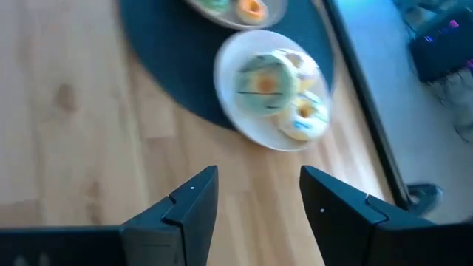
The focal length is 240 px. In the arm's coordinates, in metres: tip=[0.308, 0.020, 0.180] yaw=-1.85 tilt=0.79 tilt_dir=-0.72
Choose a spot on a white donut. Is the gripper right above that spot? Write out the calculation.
White donut: at (303, 120)
Spot straight below the gripper: (183, 200)
Error right in the picture ≈ 0.151 m
Error up in the picture ≈ 0.110 m
Picture right, in the arm's axes = (cos(yaw), sin(yaw)) = (cos(-1.85), sin(-1.85)) = (-0.276, -0.961)
Picture up, in the arm's axes = (-sin(yaw), cos(yaw)) = (0.961, -0.276)
Move = error right × picture right + error up × picture up = 0.151 × (-0.276, -0.961) + 0.110 × (0.961, -0.276) = (0.064, -0.175) m
New position = tip + move = (0.308, 0.020) + (0.064, -0.175) = (0.372, -0.155) m
Length of the move = √(0.064² + (-0.175)²) = 0.186 m
Lined up (within 0.02 m)? 0.186 ≥ 0.02, so no
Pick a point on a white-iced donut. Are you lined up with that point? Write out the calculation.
White-iced donut: at (309, 74)
Spot straight below the gripper: (183, 200)
Error right in the picture ≈ 0.154 m
Error up in the picture ≈ 0.174 m
Picture right, in the arm's axes = (cos(yaw), sin(yaw)) = (cos(-1.85), sin(-1.85)) = (-0.276, -0.961)
Picture up, in the arm's axes = (-sin(yaw), cos(yaw)) = (0.961, -0.276)
Move = error right × picture right + error up × picture up = 0.154 × (-0.276, -0.961) + 0.174 × (0.961, -0.276) = (0.125, -0.196) m
New position = tip + move = (0.308, 0.020) + (0.125, -0.196) = (0.433, -0.176) m
Length of the move = √(0.125² + (-0.196)²) = 0.232 m
Lined up (within 0.02 m)? 0.232 ≥ 0.02, so no
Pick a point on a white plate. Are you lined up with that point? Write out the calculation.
White plate: at (256, 41)
Spot straight below the gripper: (183, 200)
Error right in the picture ≈ 0.090 m
Error up in the picture ≈ 0.243 m
Picture right, in the arm's axes = (cos(yaw), sin(yaw)) = (cos(-1.85), sin(-1.85)) = (-0.276, -0.961)
Picture up, in the arm's axes = (-sin(yaw), cos(yaw)) = (0.961, -0.276)
Move = error right × picture right + error up × picture up = 0.090 × (-0.276, -0.961) + 0.243 × (0.961, -0.276) = (0.209, -0.154) m
New position = tip + move = (0.308, 0.020) + (0.209, -0.154) = (0.517, -0.134) m
Length of the move = √(0.209² + (-0.154)²) = 0.260 m
Lined up (within 0.02 m)? 0.260 ≥ 0.02, so no
